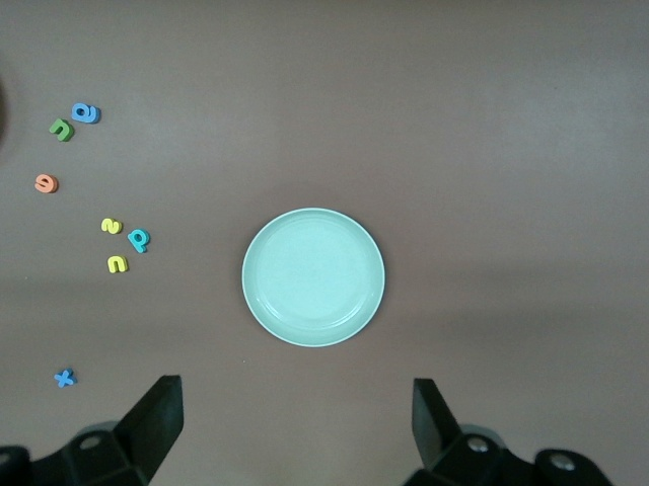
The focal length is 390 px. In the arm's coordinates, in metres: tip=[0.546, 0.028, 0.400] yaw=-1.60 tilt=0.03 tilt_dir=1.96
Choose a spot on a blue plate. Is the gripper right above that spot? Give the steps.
Blue plate: pixel (314, 272)
Where the gripper would land: (325, 250)
Error right in the picture: about -0.016 m
Error up in the picture: about -0.032 m
Picture right, in the arm's axes = (cos(yaw), sin(yaw)) = (cos(-1.60), sin(-1.60)) = (-0.029, -1.000)
Picture up, in the arm's axes = (-sin(yaw), cos(yaw)) = (1.000, -0.029)
Move = error right * picture right + error up * picture up = -0.016 * (-0.029, -1.000) + (-0.032) * (1.000, -0.029) = (-0.032, 0.017) m
New position = tip + move = (0.546, 0.028) + (-0.032, 0.017) = (0.514, 0.045) m
Length of the move = sqrt((-0.032)^2 + 0.017^2) = 0.036 m
Lined up (within 0.02 m)? 0.036 >= 0.02, so no
